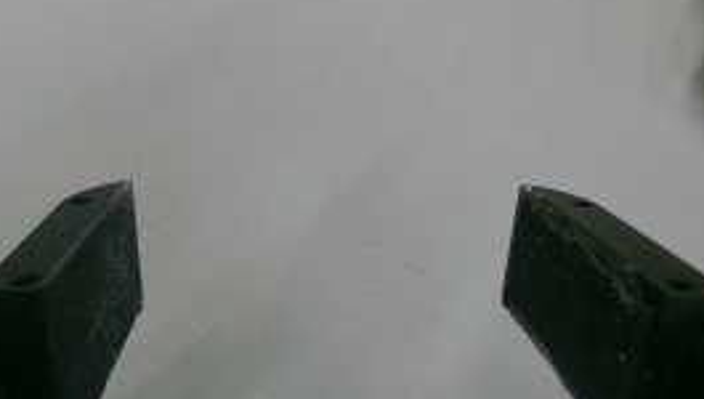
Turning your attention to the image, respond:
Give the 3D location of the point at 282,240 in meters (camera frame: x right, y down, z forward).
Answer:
(-0.019, 0.011, 0.156)

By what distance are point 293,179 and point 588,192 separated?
88 millimetres

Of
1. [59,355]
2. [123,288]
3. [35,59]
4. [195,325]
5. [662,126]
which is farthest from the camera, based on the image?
[662,126]

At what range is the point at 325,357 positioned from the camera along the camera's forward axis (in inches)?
5.66

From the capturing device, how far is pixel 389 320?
0.151 m

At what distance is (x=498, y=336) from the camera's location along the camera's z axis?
154 millimetres

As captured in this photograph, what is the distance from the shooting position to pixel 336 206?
163 millimetres

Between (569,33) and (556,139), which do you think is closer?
(556,139)

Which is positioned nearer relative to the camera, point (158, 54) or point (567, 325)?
point (567, 325)

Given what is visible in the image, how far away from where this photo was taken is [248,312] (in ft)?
0.477

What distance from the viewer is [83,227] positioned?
0.269 ft

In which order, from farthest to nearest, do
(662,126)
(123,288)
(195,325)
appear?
(662,126) → (195,325) → (123,288)

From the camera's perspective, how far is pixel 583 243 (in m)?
0.090

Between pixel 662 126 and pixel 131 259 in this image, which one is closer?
pixel 131 259

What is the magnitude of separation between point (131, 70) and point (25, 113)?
33 mm

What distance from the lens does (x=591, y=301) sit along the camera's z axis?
0.286 feet

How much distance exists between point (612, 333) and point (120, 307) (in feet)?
0.244

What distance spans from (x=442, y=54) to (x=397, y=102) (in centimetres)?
2.5

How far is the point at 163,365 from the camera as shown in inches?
5.34

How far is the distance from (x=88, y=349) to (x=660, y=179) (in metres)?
0.171

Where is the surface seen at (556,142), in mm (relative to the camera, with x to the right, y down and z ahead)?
(62, -17, 186)

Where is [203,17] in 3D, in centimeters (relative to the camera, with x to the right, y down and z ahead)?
(-4.8, -5.9, 18.6)
